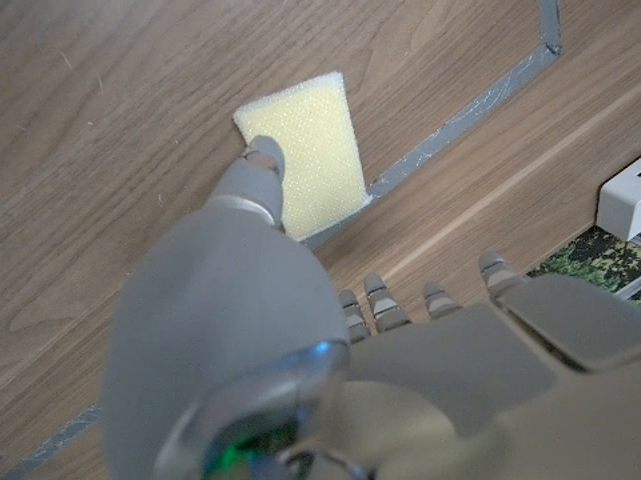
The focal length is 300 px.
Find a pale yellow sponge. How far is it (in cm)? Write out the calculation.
Pixel: (299, 115)
Opposite edges: (284, 90), (343, 218)
Span in pixels = sqrt((343 - 284)**2 + (218 - 90)**2) = 141 px
True span ~ 9.9 cm
Depth = focal length * true span / span in pixels = 300 * 9.9 / 141 = 21.1 cm
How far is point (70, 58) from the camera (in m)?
0.160
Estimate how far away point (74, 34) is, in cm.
15.6
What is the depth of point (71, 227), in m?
0.203
